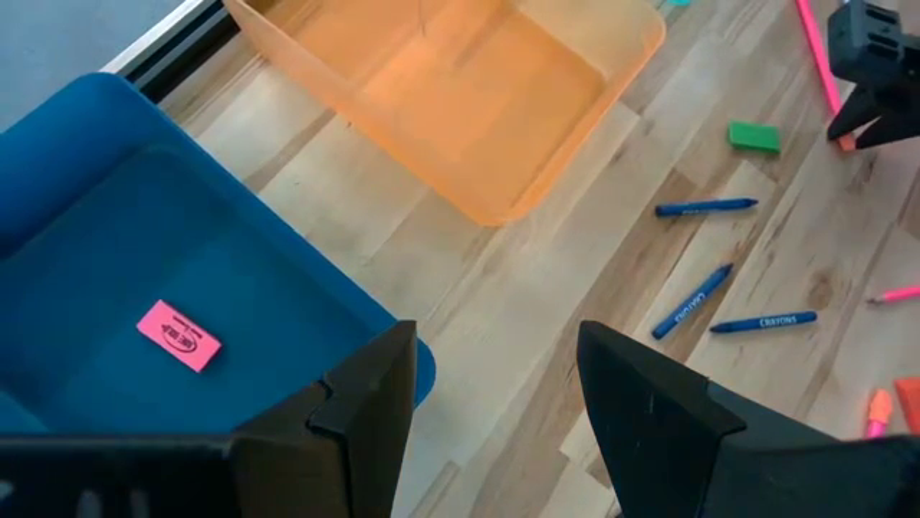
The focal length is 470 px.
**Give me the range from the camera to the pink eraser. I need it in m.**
0.283m.

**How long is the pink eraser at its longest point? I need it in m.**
0.050m.

